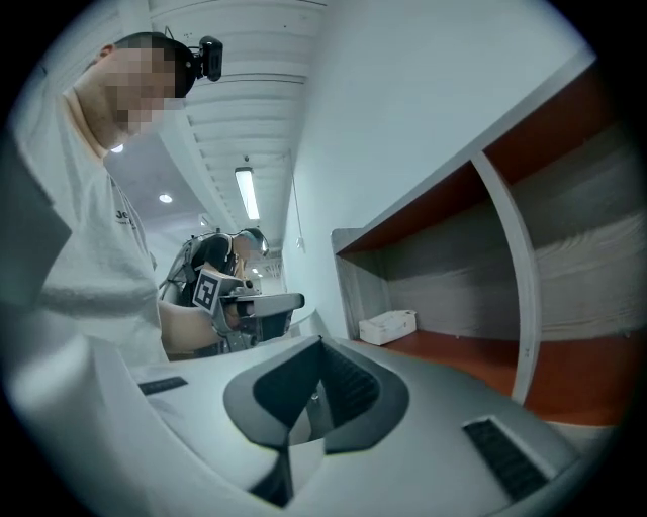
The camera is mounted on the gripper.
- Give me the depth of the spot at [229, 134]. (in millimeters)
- 1221 mm
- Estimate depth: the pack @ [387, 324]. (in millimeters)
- 265 mm
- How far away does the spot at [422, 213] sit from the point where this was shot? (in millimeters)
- 179 mm
